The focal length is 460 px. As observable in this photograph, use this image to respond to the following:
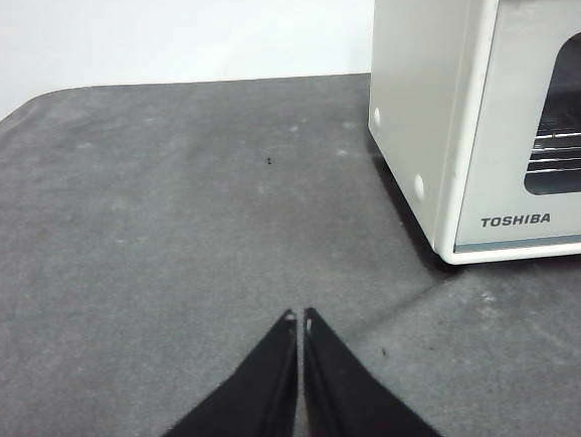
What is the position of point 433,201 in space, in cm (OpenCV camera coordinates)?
(8.7, -1.0, 27.5)

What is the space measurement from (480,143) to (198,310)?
19.4cm

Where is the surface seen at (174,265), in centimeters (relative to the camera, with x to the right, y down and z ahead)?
(-8.4, 3.4, 33.3)

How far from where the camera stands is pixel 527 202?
0.258 m

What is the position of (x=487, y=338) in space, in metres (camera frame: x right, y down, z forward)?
(0.114, 0.069, 0.263)

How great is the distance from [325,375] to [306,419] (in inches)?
6.20

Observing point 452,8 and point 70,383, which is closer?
point 452,8

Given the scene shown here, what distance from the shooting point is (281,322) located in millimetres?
107

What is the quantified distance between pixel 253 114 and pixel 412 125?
311 mm

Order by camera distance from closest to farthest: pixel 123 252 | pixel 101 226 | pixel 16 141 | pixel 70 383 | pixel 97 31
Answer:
pixel 70 383 < pixel 123 252 < pixel 101 226 < pixel 16 141 < pixel 97 31

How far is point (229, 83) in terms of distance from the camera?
68.6 centimetres

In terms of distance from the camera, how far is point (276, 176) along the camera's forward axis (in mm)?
439

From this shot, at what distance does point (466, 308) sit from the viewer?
0.283 m

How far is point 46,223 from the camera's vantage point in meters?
0.388

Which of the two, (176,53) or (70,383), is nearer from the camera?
(70,383)

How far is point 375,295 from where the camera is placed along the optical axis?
0.973ft

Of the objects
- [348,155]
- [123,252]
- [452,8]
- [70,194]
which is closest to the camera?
[452,8]

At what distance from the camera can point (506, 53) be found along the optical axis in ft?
0.679

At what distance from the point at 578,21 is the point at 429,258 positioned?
0.173 m

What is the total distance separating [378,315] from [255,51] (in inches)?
20.00

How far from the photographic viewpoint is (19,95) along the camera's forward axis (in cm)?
69.1

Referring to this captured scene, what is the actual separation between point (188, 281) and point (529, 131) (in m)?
0.228
